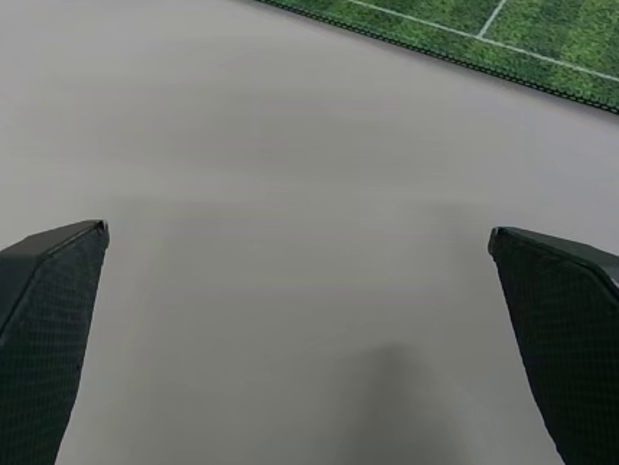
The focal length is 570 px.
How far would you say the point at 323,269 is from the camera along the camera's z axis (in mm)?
127

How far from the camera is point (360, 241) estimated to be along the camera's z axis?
13.2cm

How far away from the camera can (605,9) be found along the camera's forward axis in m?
0.201

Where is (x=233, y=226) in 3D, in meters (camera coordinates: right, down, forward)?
(-0.018, -0.002, 0.133)

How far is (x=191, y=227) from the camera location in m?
0.132

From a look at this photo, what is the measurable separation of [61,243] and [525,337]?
0.072 meters

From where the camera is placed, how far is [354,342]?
0.383 feet

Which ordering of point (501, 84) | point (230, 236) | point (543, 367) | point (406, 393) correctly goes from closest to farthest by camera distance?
point (543, 367) → point (406, 393) → point (230, 236) → point (501, 84)

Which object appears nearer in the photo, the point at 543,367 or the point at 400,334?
the point at 543,367

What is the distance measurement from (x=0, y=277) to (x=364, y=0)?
16.9 centimetres

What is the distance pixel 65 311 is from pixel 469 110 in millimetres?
128

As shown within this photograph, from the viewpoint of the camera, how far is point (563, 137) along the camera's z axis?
0.160 m

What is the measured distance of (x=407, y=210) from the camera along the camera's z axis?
0.458 feet

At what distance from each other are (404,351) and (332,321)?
15 millimetres

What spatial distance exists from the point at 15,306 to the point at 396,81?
5.42 inches

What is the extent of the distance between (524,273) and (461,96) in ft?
0.297

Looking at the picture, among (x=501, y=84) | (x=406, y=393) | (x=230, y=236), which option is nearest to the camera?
(x=406, y=393)

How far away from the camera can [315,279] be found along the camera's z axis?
125 mm

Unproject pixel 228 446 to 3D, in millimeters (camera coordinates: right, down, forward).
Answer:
(-14, 38, 101)

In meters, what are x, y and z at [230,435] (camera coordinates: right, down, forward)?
(-0.014, 0.036, 0.103)

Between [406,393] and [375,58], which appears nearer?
[406,393]

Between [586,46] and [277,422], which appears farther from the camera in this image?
[586,46]

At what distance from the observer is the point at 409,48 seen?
0.606 ft
